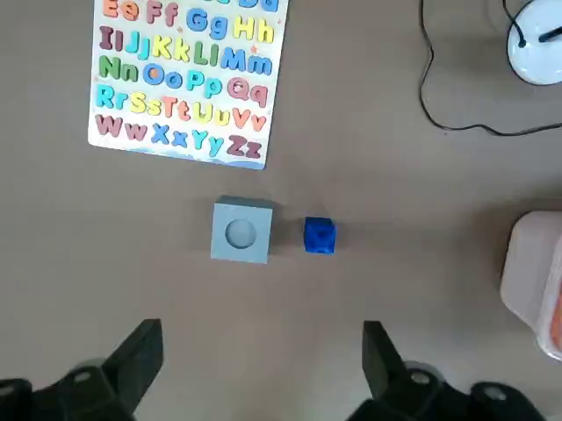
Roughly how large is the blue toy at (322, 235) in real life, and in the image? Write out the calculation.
Actual size ≈ 5.5 cm
Edge pixels: (303, 235), (336, 235)
Size in the image = 336 - 303 = 33 px
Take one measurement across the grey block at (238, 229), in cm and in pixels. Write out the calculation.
Actual size ≈ 9.0 cm
Edge pixels: (212, 227), (270, 232)
Size in the image = sqrt((270 - 212)^2 + (232 - 227)^2) = 58 px
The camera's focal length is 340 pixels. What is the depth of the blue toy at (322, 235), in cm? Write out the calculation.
Depth = focal length * actual size / size in the image = 340 * 5.5 / 33 = 56.7 cm
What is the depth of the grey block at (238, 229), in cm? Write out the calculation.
Depth = focal length * actual size / size in the image = 340 * 9.0 / 58 = 52.8 cm
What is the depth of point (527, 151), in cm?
59.6
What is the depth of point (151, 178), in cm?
58.8
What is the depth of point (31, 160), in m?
0.576
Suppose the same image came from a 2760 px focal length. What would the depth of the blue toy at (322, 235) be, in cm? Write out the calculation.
Depth = focal length * actual size / size in the image = 2760 * 5.5 / 33 = 460.0 cm
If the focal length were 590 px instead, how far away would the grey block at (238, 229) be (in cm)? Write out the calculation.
Depth = focal length * actual size / size in the image = 590 * 9.0 / 58 = 91.6 cm
